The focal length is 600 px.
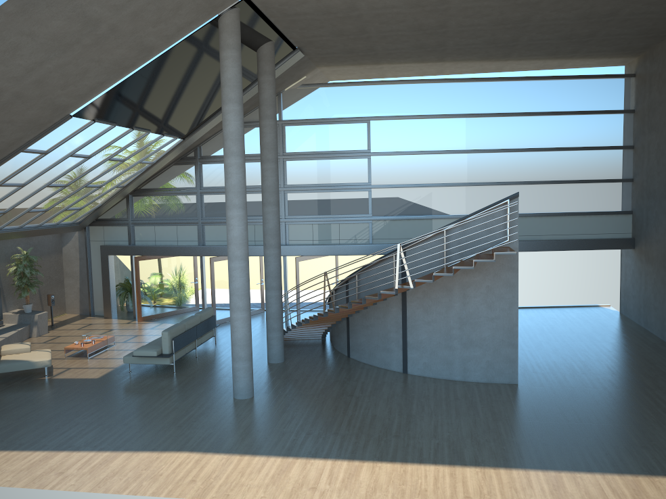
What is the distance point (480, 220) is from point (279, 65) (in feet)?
20.7

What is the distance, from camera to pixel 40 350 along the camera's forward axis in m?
13.2

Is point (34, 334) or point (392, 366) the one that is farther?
point (34, 334)

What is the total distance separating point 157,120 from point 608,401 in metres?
10.8

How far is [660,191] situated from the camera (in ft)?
47.7

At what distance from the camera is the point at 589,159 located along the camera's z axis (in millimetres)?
16489

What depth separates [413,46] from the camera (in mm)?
14242

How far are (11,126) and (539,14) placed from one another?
10.0 meters

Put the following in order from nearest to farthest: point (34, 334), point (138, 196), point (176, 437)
point (176, 437)
point (34, 334)
point (138, 196)

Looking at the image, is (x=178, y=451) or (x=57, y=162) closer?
(x=178, y=451)

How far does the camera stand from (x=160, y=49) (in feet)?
34.2

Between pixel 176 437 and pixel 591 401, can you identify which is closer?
pixel 176 437

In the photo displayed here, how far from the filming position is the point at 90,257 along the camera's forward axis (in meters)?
19.0

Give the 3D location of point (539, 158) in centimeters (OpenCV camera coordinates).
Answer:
(565, -250, 1647)

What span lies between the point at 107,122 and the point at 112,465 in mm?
6835

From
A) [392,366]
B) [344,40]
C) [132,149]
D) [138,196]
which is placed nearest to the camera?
[392,366]

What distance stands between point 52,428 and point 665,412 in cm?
999

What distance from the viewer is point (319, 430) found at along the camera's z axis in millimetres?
9423

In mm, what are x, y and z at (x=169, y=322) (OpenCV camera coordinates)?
(-4837, 2173, 17756)

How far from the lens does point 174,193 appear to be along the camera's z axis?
1769 centimetres

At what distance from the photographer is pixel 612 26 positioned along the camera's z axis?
1288 centimetres

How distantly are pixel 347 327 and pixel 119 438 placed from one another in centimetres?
570

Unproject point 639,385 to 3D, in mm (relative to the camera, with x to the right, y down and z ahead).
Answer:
(5699, 2532, 11175)
